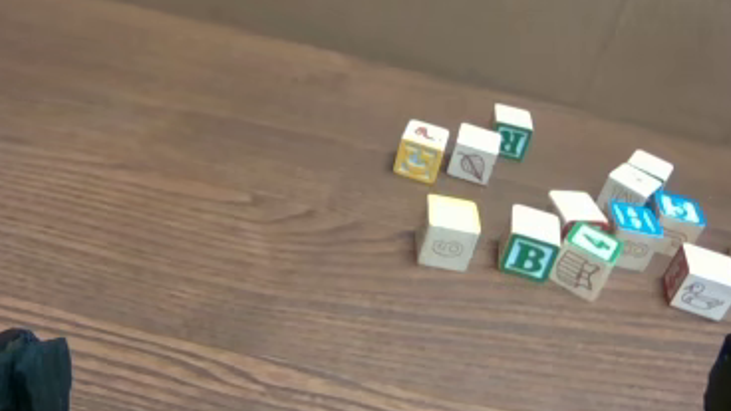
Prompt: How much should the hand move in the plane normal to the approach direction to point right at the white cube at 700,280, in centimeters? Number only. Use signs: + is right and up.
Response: [19.9, -16.9]

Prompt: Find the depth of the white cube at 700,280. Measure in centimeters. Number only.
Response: 38.0

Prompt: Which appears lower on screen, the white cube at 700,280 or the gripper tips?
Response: the gripper tips

